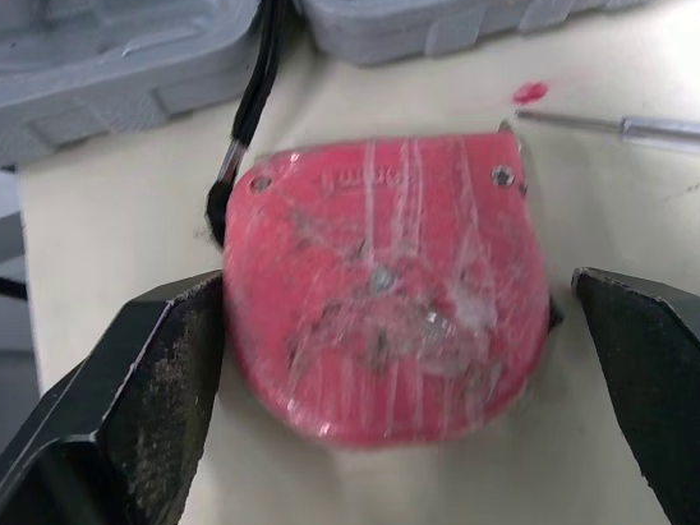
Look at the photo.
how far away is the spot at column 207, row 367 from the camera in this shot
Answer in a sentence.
The camera depth at the spot at column 207, row 367 is 0.089 metres.
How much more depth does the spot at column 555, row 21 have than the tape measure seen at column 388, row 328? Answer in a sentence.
The depth gap between the tape measure seen at column 388, row 328 and the farther spot at column 555, row 21 is 0.042 metres.
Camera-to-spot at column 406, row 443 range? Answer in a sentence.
The distance from the camera to the spot at column 406, row 443 is 0.078 metres.
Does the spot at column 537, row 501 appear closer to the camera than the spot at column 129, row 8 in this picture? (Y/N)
Y
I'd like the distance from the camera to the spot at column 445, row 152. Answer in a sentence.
The spot at column 445, row 152 lies at roughly 0.093 metres from the camera.
